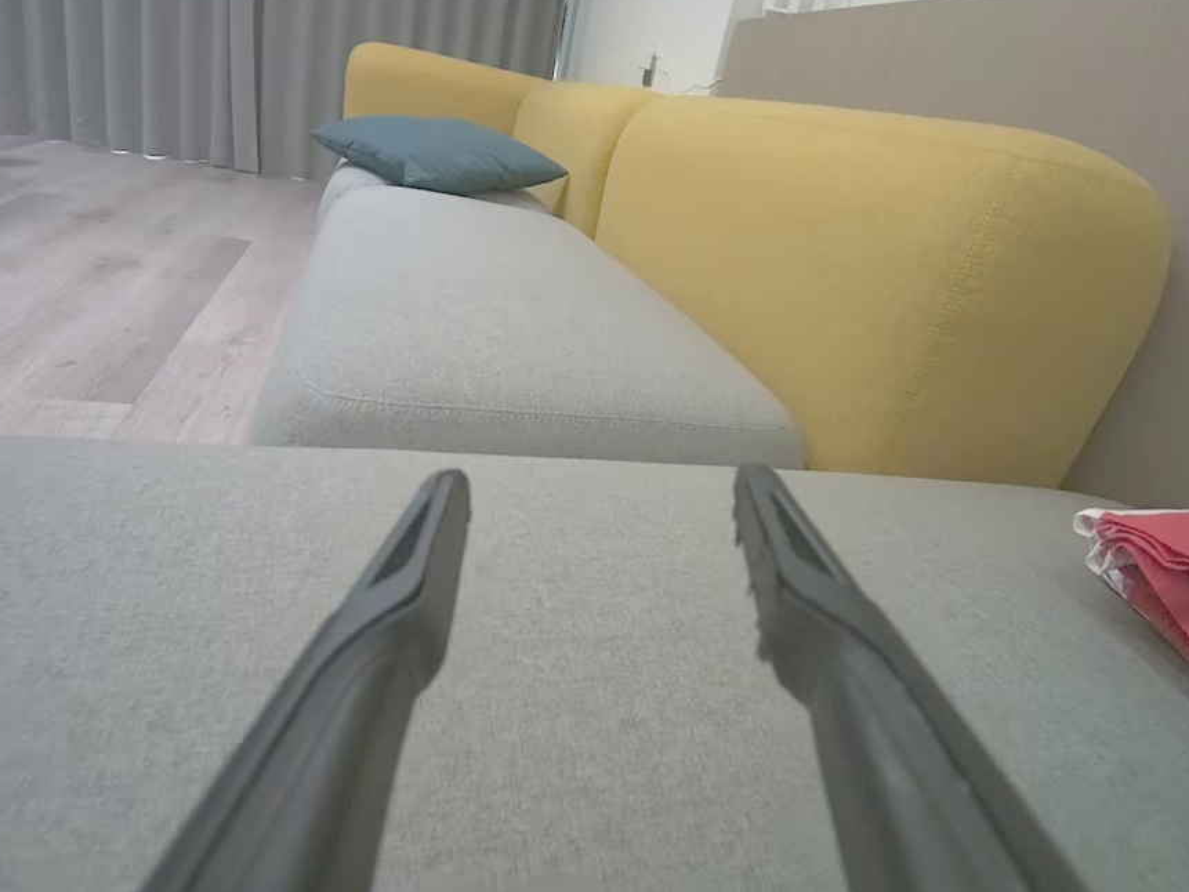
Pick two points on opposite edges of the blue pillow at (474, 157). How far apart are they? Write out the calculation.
Real size ~ 56.2 cm
Endpoints: (331, 149), (554, 162)
Size in the image = sqrt((554 - 331)**2 + (162 - 149)**2) = 223 px
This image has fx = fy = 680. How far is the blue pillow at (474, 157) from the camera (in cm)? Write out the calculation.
Depth = focal length * real size / size in the image = 680 * 56.2 / 223 = 171.4 cm
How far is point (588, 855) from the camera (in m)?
0.215
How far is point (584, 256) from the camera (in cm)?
120.4
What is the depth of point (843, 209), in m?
0.785
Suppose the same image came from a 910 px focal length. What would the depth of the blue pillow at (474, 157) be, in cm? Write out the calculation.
Depth = focal length * real size / size in the image = 910 * 56.2 / 223 = 229.3 cm
